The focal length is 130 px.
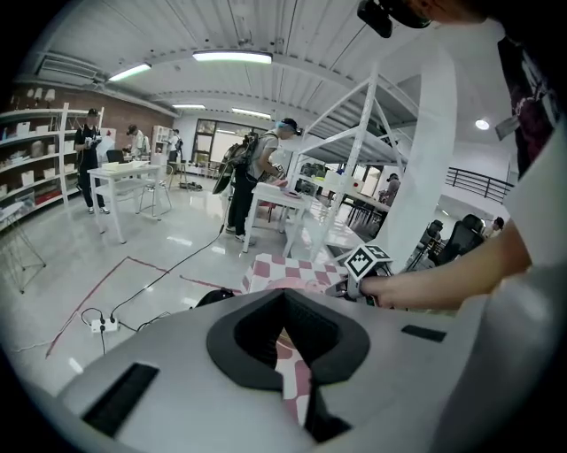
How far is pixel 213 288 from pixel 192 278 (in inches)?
8.96

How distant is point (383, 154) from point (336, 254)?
4.103 feet

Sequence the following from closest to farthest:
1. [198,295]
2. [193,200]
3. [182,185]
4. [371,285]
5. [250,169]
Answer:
[371,285], [198,295], [250,169], [193,200], [182,185]

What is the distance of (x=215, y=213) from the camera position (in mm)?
2266

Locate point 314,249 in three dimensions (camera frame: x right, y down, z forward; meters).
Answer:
(0.254, 0.193, 0.989)

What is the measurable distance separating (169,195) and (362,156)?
11.745ft

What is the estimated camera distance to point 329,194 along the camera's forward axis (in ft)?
19.43

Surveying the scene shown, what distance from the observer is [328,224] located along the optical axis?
0.88m

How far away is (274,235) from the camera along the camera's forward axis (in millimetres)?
2124

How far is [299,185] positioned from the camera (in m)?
5.14

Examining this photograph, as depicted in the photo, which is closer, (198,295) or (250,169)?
(198,295)

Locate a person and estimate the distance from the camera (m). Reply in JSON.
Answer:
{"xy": [260, 172], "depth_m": 1.444}

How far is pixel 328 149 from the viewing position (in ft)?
4.65

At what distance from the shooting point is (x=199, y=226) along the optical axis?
178.6cm

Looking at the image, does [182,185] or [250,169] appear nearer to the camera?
[250,169]

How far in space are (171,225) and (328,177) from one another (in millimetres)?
2060

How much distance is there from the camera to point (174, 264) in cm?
106.3

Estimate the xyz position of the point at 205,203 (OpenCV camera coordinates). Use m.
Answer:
(-1.582, -0.436, 2.572)
